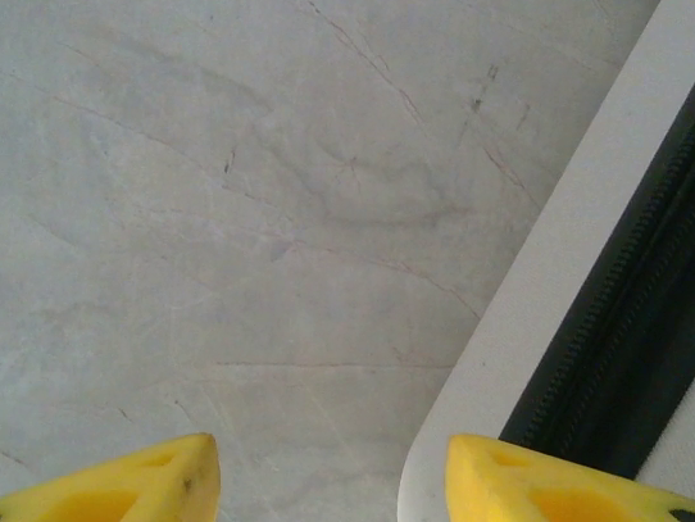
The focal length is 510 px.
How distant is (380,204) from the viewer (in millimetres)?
218

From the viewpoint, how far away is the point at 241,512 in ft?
0.636

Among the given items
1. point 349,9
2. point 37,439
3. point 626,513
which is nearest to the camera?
point 626,513

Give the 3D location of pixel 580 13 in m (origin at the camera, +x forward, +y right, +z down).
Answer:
(0.246, 0.112, -0.119)

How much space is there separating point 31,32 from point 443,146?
0.177 m

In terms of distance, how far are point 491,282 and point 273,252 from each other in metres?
0.096

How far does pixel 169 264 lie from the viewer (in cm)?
19.9

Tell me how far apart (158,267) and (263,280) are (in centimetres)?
4.2

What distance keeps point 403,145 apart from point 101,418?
16.6 centimetres

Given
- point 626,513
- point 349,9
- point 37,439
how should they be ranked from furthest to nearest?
point 349,9, point 37,439, point 626,513

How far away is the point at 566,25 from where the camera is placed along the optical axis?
24.4 centimetres

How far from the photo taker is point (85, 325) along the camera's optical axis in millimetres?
190

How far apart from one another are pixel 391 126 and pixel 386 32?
43mm

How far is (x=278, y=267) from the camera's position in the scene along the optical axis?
20.7 cm

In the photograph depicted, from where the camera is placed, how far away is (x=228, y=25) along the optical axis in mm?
214

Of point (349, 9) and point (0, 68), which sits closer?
point (0, 68)

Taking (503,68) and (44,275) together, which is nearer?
(44,275)

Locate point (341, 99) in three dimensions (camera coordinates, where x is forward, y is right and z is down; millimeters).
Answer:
(219, -3, -70)

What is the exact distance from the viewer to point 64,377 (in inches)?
7.36

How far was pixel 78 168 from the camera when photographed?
0.196 m

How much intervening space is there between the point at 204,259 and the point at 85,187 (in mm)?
55

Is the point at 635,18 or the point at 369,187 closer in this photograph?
the point at 369,187

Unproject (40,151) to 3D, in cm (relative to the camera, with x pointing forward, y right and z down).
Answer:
(19.4, -12.1, -4.3)
